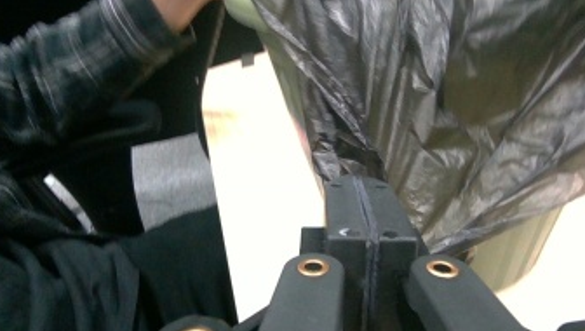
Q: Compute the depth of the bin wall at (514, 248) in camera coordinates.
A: 21.9 cm
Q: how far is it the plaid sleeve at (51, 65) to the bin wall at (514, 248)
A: 45.7 cm
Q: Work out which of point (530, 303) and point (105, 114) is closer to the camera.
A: point (530, 303)
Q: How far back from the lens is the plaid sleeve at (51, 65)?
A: 41.1 cm
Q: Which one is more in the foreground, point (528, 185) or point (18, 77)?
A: point (528, 185)
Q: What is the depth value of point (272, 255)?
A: 29.7 cm
